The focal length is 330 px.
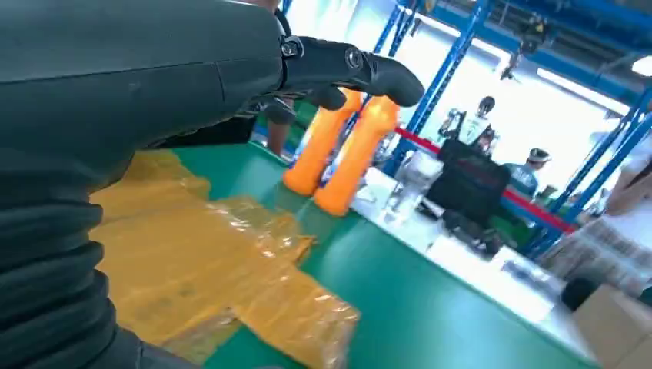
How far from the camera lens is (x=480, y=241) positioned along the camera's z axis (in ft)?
3.120

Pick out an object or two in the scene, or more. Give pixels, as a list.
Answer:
- sheet (192, 269)
